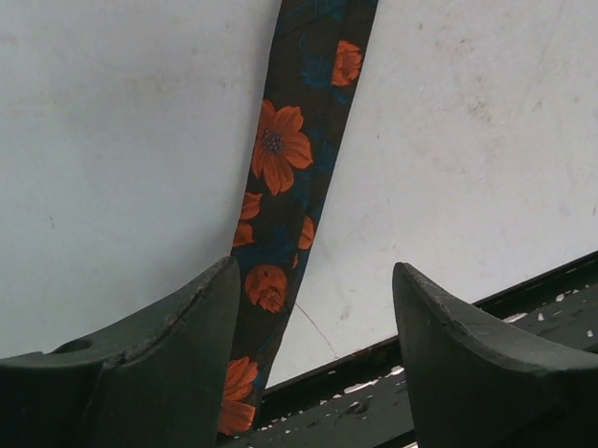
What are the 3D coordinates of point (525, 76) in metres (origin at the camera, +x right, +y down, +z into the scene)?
(0.132, -0.086, 0.231)

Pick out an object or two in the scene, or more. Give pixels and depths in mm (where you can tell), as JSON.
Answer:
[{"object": "tie", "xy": [278, 155]}, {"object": "black rail", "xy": [580, 280], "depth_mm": 247}]

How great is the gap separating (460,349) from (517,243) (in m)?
0.190

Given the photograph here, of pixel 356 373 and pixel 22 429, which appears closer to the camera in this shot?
pixel 22 429

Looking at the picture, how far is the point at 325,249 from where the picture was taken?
8.74 inches

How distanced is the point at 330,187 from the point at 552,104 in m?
0.144

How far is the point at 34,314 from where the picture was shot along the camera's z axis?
0.203 m

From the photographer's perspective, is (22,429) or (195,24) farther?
(195,24)

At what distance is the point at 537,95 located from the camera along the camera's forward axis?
0.765 ft

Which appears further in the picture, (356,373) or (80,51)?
(356,373)

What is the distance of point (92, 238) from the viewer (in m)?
0.204

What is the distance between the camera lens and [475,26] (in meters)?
0.224

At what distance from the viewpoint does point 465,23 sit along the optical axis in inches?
8.79

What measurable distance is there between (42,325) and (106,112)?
108mm

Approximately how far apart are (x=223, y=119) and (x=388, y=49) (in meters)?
0.095

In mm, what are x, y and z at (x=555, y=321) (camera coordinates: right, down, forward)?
(158, 60, 245)

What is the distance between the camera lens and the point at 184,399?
3.71 inches

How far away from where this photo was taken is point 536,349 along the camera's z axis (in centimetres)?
7.0
